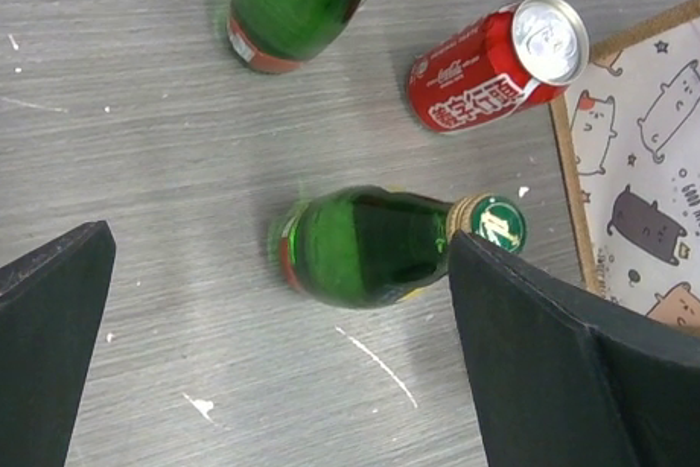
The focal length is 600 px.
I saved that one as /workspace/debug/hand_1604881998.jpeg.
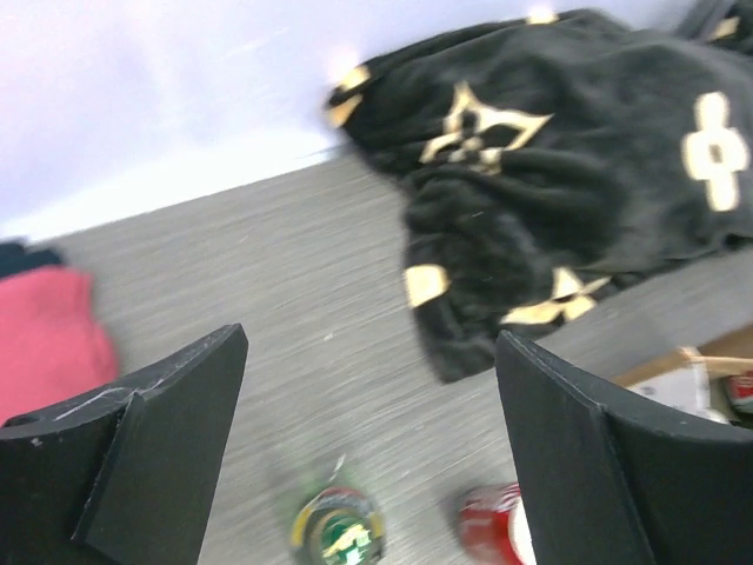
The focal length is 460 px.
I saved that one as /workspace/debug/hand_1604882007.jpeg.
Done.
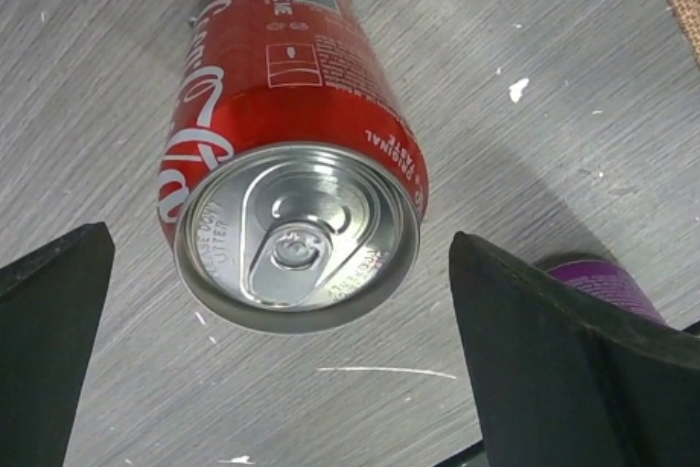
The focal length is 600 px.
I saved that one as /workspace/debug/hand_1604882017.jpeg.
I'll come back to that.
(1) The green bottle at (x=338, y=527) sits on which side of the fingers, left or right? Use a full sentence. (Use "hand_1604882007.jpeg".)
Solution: With respect to the fingers, the green bottle at (x=338, y=527) is located on the left.
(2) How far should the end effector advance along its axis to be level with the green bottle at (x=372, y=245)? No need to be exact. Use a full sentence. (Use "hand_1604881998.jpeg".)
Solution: The approach depth from the fingertips to the green bottle at (x=372, y=245) is about 7 centimeters.
